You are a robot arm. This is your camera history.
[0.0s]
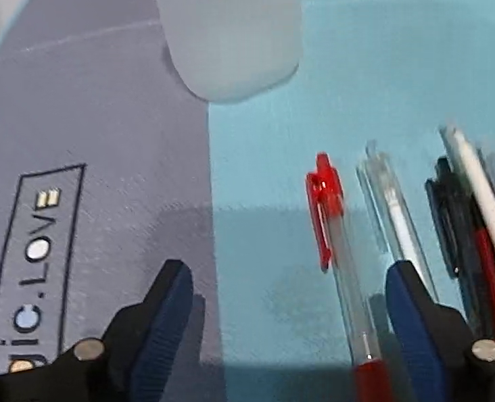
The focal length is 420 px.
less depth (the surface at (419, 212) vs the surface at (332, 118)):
the surface at (419, 212)
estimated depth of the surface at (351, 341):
14 centimeters
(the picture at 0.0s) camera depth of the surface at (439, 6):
25 centimeters
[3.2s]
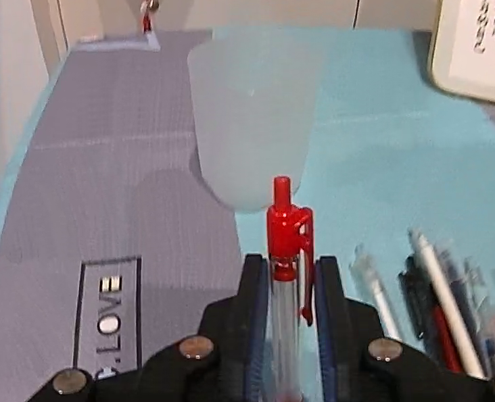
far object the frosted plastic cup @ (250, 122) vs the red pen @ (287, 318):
the frosted plastic cup
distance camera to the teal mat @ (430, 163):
31 centimeters
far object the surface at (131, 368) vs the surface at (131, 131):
the surface at (131, 131)
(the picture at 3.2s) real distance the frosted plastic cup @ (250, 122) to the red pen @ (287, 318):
12 centimeters
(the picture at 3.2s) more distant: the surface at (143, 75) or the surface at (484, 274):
the surface at (143, 75)
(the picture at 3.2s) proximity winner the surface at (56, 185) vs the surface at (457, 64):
the surface at (56, 185)
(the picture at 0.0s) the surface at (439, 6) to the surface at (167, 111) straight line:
20 centimeters
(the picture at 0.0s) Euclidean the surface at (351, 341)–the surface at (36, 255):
13 centimeters
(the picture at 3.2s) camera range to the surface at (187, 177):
30 centimeters
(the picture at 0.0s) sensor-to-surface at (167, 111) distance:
21 centimeters
